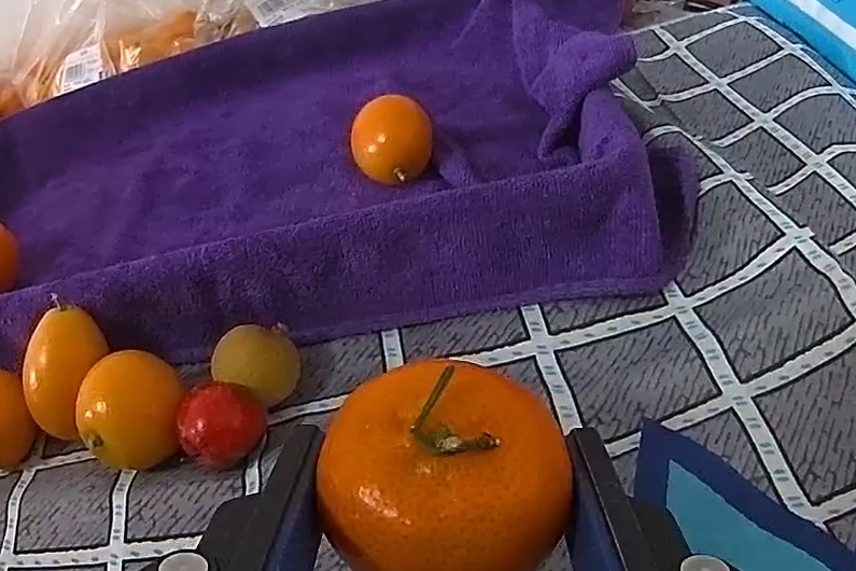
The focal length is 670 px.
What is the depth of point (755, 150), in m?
0.234
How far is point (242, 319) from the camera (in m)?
0.192
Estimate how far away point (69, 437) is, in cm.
17.7
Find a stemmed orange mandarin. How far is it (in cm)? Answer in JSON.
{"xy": [446, 497], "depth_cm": 9.3}
